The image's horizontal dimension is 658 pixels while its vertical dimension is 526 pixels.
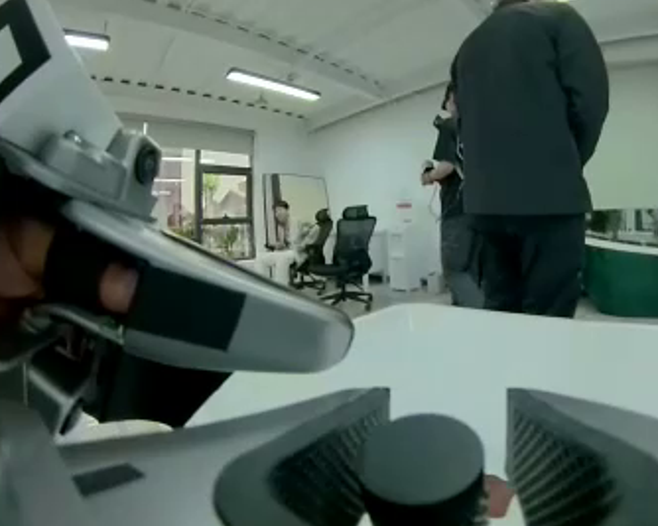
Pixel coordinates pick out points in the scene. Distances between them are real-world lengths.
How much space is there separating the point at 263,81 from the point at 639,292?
13.473 feet

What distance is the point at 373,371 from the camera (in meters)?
0.667

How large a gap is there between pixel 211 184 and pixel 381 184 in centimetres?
265.8

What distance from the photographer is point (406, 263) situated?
11.798ft

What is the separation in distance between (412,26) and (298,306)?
3.277 metres

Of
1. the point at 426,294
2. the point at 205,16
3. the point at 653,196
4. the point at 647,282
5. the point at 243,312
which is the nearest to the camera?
the point at 243,312

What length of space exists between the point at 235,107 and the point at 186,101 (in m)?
0.745

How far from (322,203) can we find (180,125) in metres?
2.507

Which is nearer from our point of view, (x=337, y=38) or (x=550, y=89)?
(x=550, y=89)

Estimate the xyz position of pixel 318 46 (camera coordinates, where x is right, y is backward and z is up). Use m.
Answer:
(-0.275, -2.876, 2.288)

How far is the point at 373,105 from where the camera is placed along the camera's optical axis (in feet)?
12.967

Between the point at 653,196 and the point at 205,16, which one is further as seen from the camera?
the point at 205,16

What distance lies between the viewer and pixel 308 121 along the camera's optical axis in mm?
5125

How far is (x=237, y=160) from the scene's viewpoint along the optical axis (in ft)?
16.137

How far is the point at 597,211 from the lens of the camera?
213.0 cm

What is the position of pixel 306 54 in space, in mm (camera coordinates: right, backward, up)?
(-404, -3026, 2279)

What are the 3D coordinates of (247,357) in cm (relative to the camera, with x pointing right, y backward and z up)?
(-2.9, -10.6, -3.2)

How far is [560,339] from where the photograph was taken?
480 mm

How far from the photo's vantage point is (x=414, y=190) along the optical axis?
370.6cm

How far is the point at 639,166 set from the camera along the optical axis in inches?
67.06

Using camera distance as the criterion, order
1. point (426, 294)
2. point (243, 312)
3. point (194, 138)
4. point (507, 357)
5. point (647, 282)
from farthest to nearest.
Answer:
1. point (194, 138)
2. point (426, 294)
3. point (647, 282)
4. point (507, 357)
5. point (243, 312)

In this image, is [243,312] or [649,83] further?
[649,83]

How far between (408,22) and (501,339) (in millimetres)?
3017
